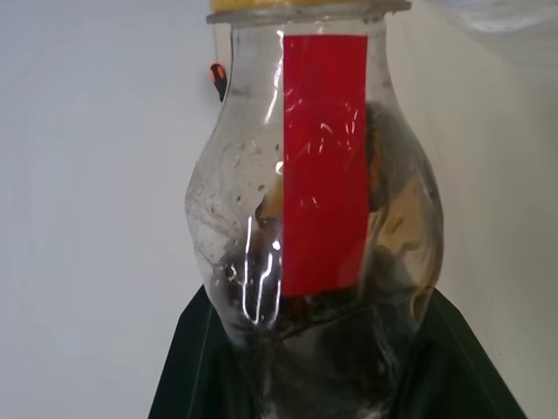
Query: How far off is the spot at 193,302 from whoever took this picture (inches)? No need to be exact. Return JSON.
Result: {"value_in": 3}
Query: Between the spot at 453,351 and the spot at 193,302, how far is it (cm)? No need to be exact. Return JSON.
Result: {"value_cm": 5}
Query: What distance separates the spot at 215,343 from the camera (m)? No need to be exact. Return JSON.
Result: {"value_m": 0.06}
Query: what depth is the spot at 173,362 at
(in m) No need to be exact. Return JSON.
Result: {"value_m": 0.06}
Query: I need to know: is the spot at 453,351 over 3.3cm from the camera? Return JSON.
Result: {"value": true}
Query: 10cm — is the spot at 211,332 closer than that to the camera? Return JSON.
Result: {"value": true}
